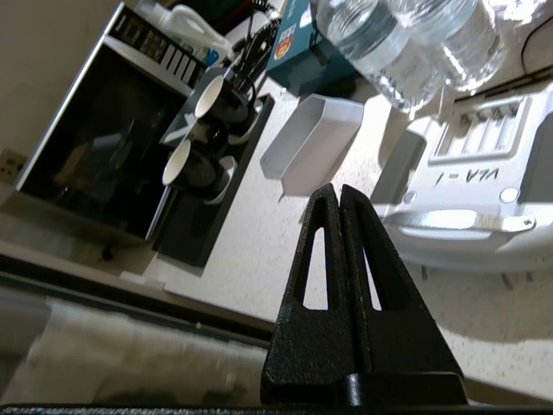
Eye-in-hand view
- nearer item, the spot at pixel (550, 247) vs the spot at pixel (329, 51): The spot at pixel (550, 247)
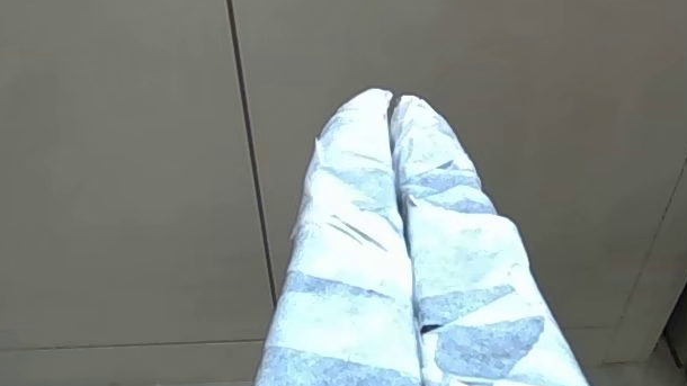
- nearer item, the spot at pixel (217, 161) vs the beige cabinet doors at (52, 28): The beige cabinet doors at (52, 28)
